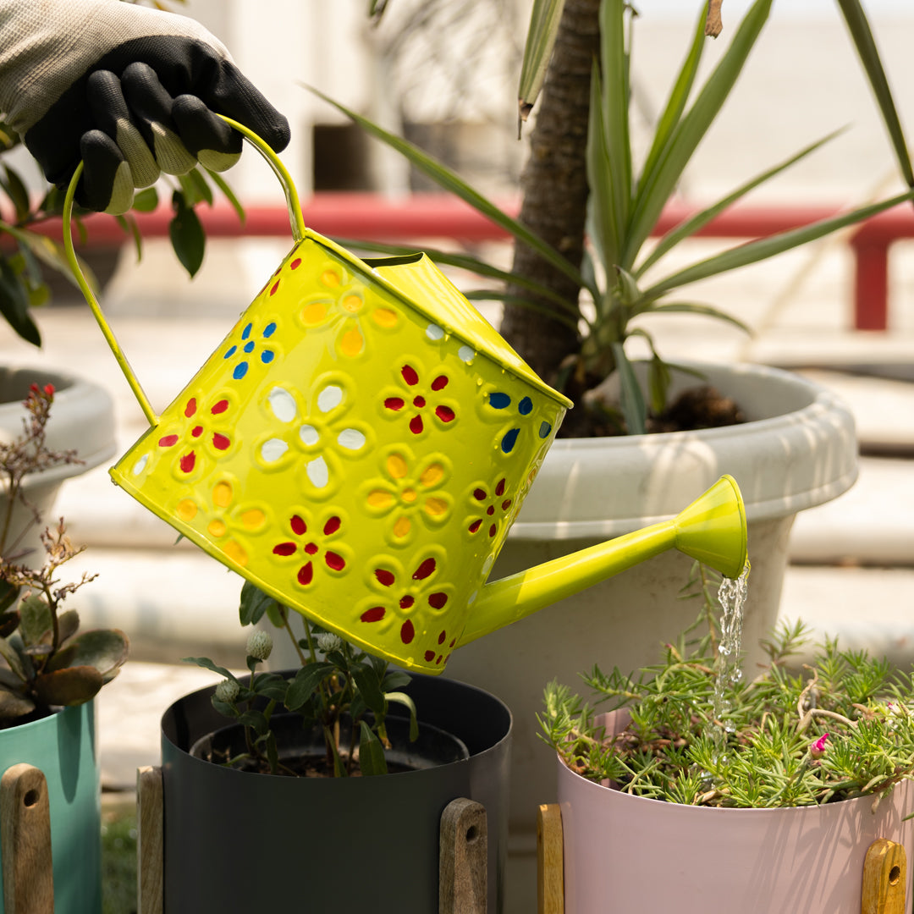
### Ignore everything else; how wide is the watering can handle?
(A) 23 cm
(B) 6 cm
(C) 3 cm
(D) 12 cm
D

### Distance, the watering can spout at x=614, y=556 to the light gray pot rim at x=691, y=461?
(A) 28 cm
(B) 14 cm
B

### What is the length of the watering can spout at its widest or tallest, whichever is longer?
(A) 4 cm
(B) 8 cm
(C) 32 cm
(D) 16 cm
D

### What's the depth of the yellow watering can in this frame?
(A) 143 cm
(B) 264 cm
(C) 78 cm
C

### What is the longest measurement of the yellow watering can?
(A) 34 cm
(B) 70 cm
A

